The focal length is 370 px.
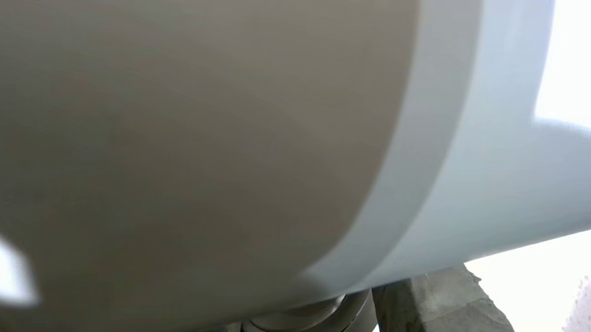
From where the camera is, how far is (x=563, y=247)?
0.312 m

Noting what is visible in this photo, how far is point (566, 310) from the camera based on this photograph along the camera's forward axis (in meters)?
0.346

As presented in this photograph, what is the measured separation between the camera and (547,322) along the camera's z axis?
34.7 cm

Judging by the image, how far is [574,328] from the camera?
36.1cm
